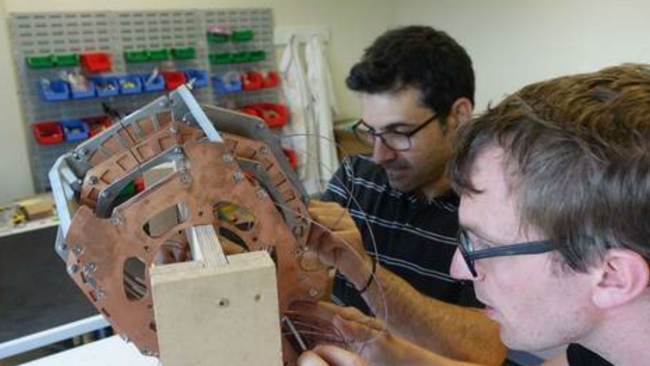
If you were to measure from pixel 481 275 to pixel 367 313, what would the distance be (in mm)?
575

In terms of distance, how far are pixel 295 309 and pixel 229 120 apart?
0.96ft

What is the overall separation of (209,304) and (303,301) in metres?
0.26

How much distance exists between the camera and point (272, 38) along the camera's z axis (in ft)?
11.6

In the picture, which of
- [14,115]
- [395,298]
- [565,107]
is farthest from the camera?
[14,115]

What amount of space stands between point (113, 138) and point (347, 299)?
2.71 feet

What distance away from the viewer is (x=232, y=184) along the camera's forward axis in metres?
0.72

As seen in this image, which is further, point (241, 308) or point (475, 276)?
point (475, 276)

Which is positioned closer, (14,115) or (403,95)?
(403,95)

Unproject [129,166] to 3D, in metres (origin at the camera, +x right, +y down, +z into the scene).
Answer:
(-0.26, -0.02, 0.76)

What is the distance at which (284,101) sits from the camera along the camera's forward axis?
12.0ft

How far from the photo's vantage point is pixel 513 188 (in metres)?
0.76

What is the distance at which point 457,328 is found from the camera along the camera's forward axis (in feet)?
3.90

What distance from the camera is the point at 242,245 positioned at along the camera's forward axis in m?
0.77

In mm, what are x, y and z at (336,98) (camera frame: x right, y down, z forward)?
(81, -596, 3955)

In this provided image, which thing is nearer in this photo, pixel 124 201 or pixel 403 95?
pixel 124 201

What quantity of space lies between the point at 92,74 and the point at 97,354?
182 centimetres

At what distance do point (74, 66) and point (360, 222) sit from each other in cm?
205

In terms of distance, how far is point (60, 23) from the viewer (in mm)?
2843

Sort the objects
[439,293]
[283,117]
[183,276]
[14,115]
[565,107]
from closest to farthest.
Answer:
[183,276]
[565,107]
[439,293]
[14,115]
[283,117]

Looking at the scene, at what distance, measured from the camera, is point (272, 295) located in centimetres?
62

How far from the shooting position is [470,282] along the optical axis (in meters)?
1.23

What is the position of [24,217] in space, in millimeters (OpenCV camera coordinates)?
(-1305, 149, 2439)
